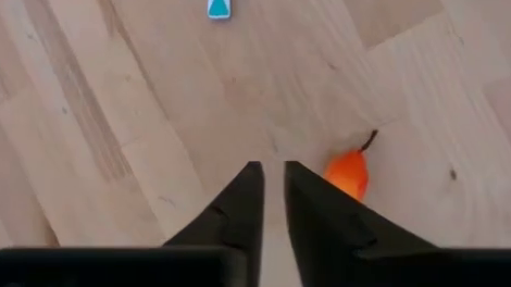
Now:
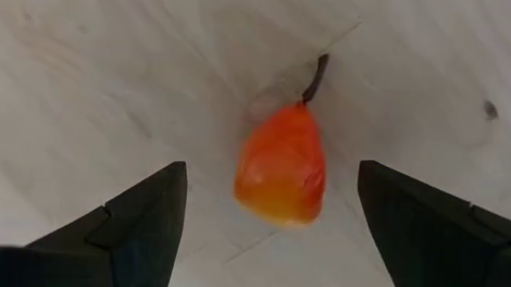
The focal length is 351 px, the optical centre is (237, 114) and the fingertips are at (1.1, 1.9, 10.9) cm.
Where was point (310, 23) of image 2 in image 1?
[372, 114]
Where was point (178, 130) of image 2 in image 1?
[293, 150]
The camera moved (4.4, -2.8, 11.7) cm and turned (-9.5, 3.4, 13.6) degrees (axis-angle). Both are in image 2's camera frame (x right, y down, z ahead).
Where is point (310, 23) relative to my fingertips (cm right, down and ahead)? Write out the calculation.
Match in image 1: (372, 114)
Lens distortion: small
Without the rotation = (372, 114) rotated by (9.5, -3.4, -13.6) degrees = (341, 27)
Parallax in x = 341 - 310 = 31 px
Pixels from centre = 341 - 237 = 104 px
Depth = (focal length * move right - pixels from centre * move ahead) / parallax = (351 * 4.4 - 104 * 11.7) / 31 = (1544.4 - 1216.8) / 31 = 327.6 / 31 = 10.6 cm
Right of the camera = (x - centre x) * depth / focal length = (310 - 237) * 10.6 / 351 = 2.2 cm
Down from the camera = (y - centre y) * depth / focal length = (23 - 114) * 10.6 / 351 = -2.7 cm
From the fingertips = (right, down, depth) - fingertips = (2.2, -2.7, 10.6) - (1.1, 1.9, 10.9) = (1.1, -4.6, -0.3) cm
Is that point where the fingertips would close? no
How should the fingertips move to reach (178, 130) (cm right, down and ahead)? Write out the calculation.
Match in image 1: (293, 150)
Lens distortion: small
Without the rotation = (293, 150) rotated by (9.5, -3.4, -13.6) degrees = (272, 81)
Parallax in x = 272 - 178 = 94 px
Pixels from centre = 272 - 237 = 35 px
Depth = (focal length * move right - pixels from centre * move ahead) / parallax = (351 * 4.4 - 35 * 11.7) / 94 = (1544.4 - 409.5) / 94 = 1134.9 / 94 = 12.1 cm
Right of the camera = (x - centre x) * depth / focal length = (178 - 237) * 12.1 / 351 = -2.0 cm
Down from the camera = (y - centre y) * depth / focal length = (130 - 114) * 12.1 / 351 = 0.6 cm
From the fingertips = (right, down, depth) - fingertips = (-2.0, 0.6, 12.1) - (1.1, 1.9, 10.9) = (-3.1, -1.3, 1.2) cm
Is that point where the fingertips would close? maybe
